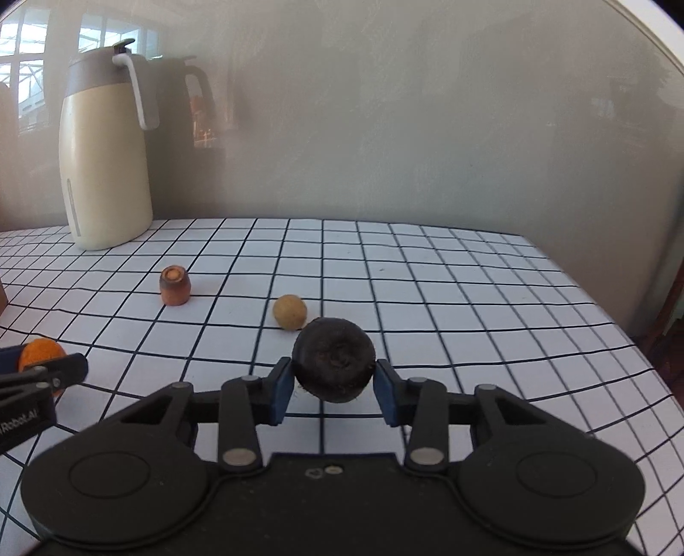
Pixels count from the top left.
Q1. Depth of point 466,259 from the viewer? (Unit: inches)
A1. 14.5 inches.

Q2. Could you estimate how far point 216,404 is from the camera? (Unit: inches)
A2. 3.4 inches.

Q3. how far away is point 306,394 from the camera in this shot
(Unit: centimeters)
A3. 19.0 centimeters.

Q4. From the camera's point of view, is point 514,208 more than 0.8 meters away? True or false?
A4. False.

